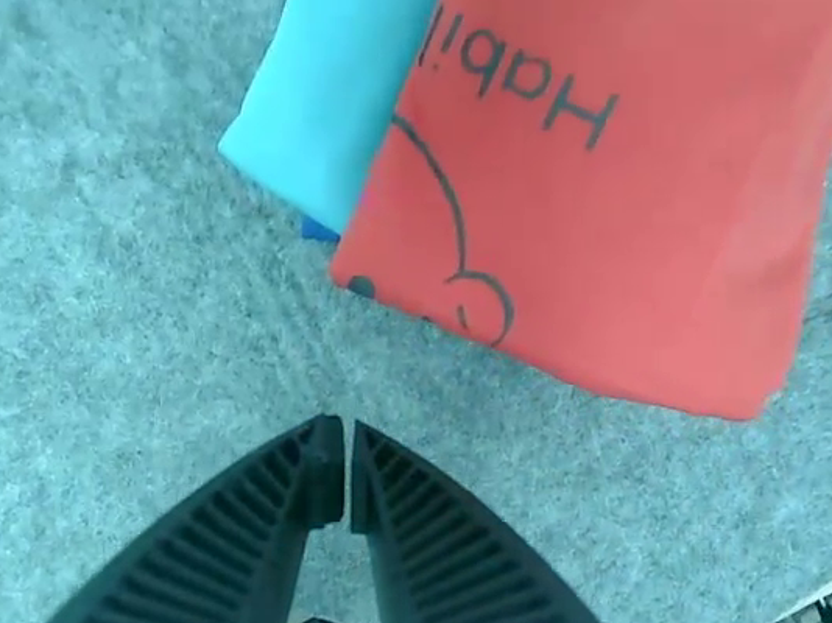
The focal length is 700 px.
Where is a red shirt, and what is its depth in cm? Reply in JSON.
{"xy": [611, 183], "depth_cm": 20.3}
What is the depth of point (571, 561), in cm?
27.2
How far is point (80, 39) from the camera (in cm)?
24.7
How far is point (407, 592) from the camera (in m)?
0.09
